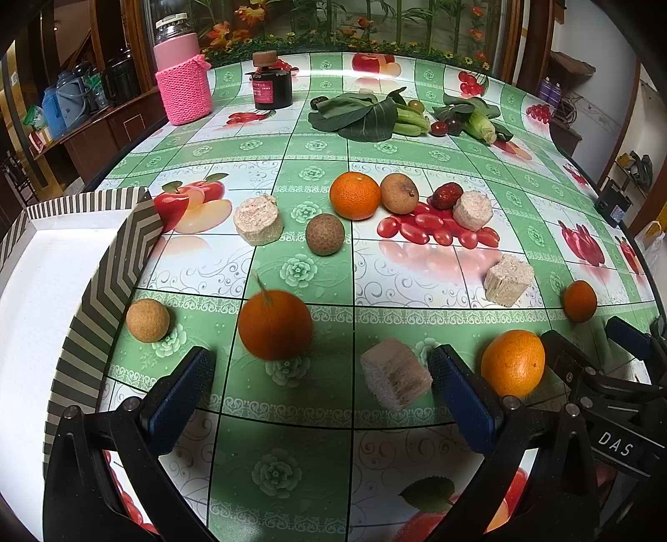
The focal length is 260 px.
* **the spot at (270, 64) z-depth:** 0.258 m
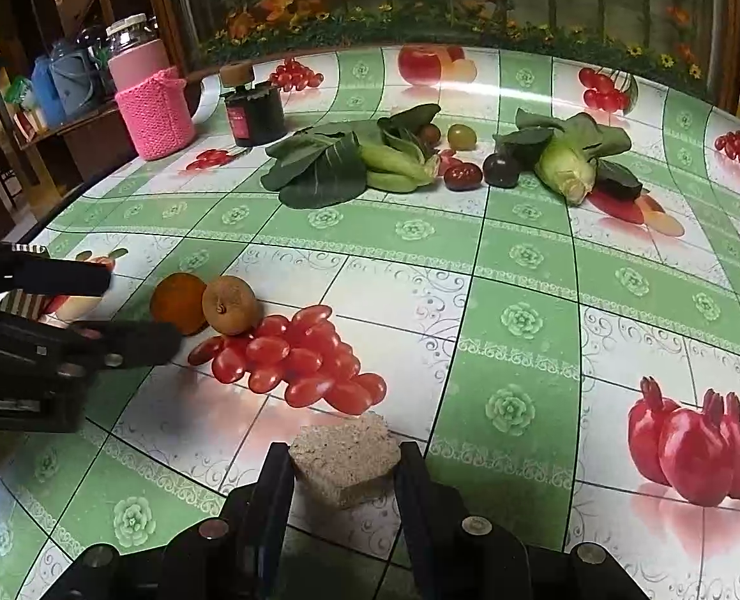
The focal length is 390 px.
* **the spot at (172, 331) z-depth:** 0.145 m
